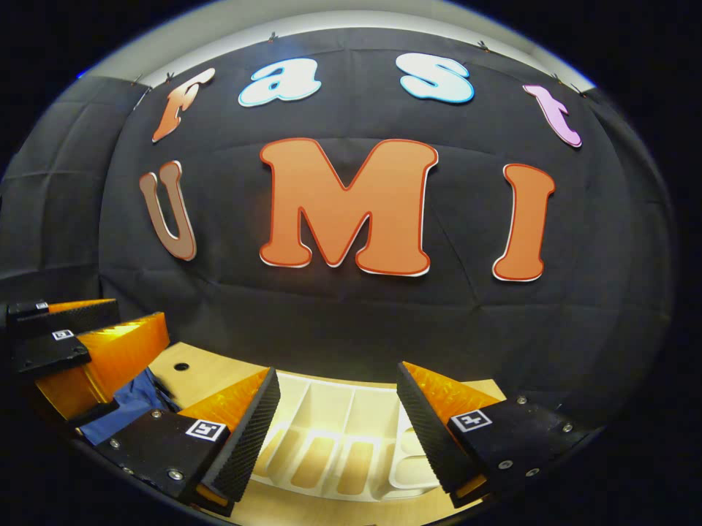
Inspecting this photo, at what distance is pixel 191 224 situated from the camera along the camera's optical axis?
1.494 feet

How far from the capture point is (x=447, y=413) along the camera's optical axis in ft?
0.254

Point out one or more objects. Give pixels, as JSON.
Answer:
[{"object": "schoolbag", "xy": [125, 416]}]

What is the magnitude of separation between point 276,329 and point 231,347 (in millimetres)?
204

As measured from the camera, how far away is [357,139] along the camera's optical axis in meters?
0.373

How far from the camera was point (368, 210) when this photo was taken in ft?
1.314

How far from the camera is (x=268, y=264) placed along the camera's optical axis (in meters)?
0.466

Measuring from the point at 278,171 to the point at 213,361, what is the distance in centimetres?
65.0

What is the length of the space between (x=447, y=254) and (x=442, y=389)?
0.346 m

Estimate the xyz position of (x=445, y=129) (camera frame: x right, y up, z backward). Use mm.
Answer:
(186, 284, -344)

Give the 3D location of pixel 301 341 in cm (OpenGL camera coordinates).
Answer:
(-11.7, -21.8, -53.1)

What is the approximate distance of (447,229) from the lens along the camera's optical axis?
1.291 feet

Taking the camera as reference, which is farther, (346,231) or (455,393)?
(346,231)

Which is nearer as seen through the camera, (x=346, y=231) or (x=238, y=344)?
(x=346, y=231)

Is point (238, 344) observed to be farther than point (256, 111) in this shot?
Yes

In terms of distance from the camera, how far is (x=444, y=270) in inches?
16.44

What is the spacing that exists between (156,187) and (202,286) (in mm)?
338

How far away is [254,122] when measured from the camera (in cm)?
38.2
